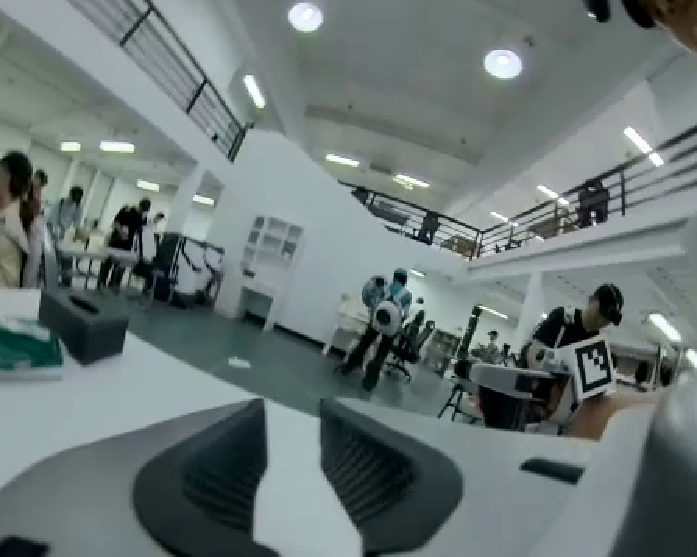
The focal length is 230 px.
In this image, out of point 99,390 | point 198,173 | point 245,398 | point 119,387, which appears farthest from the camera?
point 198,173

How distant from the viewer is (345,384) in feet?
9.365

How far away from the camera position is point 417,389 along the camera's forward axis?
3762mm

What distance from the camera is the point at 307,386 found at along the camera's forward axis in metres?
2.373

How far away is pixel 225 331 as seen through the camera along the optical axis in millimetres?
2864

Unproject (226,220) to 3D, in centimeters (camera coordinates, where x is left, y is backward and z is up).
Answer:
(226.6, -399.9, 113.5)

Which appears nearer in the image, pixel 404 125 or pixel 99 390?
pixel 99 390

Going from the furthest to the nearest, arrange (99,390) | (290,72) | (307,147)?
(307,147) > (290,72) > (99,390)

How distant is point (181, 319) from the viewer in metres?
2.520

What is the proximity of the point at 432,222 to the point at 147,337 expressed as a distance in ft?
20.234

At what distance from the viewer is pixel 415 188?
7.412m

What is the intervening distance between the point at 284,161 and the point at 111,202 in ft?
16.516

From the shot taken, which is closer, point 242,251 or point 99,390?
point 99,390

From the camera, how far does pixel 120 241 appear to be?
2375 millimetres

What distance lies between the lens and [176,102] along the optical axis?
2406 mm

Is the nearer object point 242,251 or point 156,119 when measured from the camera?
point 156,119

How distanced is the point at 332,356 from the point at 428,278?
3.421 meters

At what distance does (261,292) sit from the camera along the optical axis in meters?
3.645

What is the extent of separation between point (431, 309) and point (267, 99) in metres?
6.575

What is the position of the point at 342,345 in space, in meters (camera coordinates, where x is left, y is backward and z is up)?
(0.084, -3.945, -1.141)

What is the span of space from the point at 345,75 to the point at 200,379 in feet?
21.237

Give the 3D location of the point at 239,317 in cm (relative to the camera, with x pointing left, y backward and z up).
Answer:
(186.2, -371.1, -67.9)

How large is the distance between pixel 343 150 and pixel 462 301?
5783mm
